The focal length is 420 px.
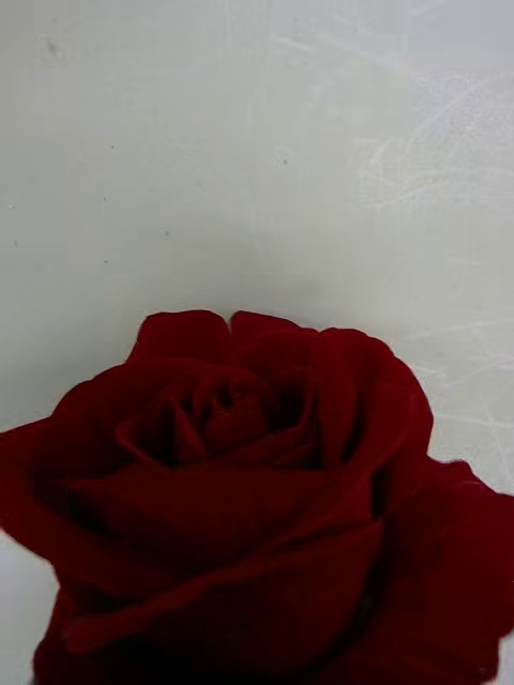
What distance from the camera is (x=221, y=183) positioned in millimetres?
97

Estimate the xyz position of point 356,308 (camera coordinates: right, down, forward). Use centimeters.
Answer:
(2.5, -0.9, 10.6)

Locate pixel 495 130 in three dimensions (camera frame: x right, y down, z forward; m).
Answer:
(0.056, -0.049, 0.096)

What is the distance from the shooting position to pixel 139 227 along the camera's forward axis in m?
0.099

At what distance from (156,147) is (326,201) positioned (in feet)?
0.134

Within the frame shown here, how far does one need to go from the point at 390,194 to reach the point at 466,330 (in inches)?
1.58

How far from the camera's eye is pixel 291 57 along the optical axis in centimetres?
9.1

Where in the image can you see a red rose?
(246, 503)

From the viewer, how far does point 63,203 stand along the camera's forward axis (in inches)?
3.82

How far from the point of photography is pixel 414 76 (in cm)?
9.3

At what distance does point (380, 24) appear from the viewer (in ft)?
0.296

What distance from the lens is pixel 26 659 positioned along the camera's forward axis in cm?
13.0

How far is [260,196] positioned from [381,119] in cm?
3.2

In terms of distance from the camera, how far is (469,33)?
91mm

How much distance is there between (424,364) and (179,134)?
8.3 centimetres
